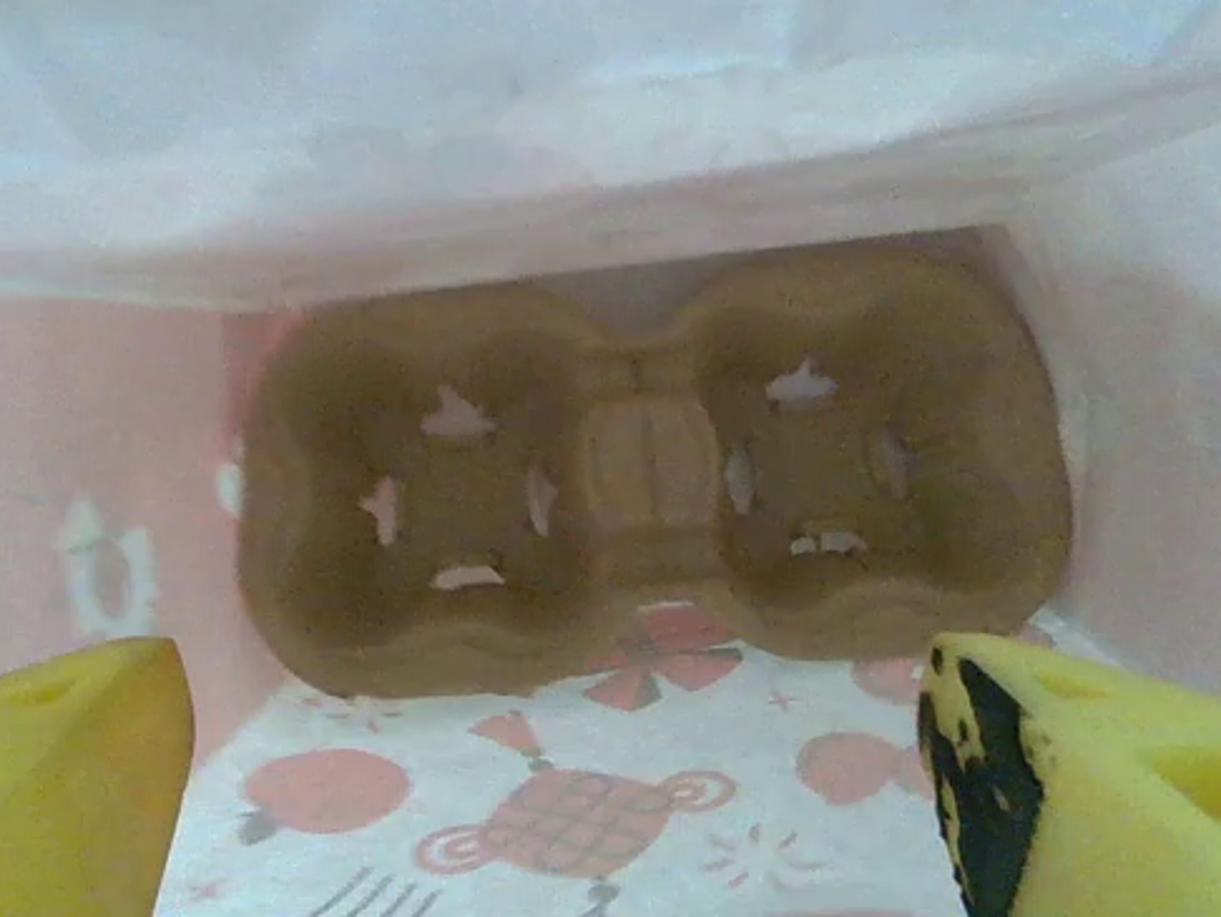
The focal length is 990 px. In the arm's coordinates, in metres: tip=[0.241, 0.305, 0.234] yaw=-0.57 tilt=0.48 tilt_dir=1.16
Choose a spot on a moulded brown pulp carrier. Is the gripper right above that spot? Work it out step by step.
Moulded brown pulp carrier: at (825, 458)
Going straight down, the gripper lands at: (602, 452)
Gap right in the image ≈ 0.066 m
Gap up in the image ≈ -0.004 m
Image right, in the arm's axes = (cos(yaw), sin(yaw)) = (cos(-0.57), sin(-0.57)) = (0.842, -0.540)
Image up, in the arm's axes = (-sin(yaw), cos(yaw)) = (0.540, 0.842)
Move = gap right · image right + gap up · image up = 0.066 · (0.842, -0.540) + (-0.004) · (0.540, 0.842) = (0.053, -0.039) m
Goal = tip + move = (0.241, 0.305) + (0.053, -0.039) = (0.294, 0.266) m
Distance to move = √(0.053² + (-0.039)²) = 0.066 m
Lined up (within 0.02 m)? 0.066 ≥ 0.02, so no
